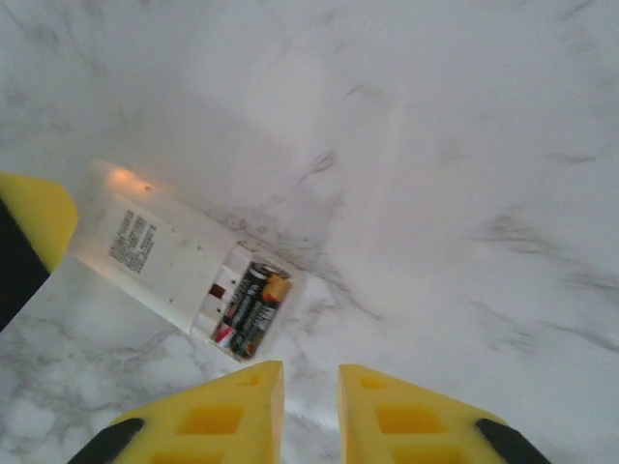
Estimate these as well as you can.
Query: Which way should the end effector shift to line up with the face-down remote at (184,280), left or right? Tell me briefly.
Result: It's left for the face-down remote at (184,280).
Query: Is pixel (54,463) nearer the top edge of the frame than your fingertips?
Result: No.
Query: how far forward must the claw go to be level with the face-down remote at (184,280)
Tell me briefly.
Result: Still 8.5 cm.
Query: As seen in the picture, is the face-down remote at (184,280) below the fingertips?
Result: No.
